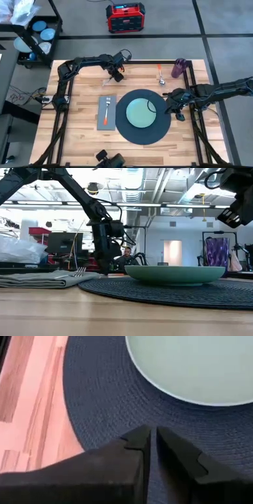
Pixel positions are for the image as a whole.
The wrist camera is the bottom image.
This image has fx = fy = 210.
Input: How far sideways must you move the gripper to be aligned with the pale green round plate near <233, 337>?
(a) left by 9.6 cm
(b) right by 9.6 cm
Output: b
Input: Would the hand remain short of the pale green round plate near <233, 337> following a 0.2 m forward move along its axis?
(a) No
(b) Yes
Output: a
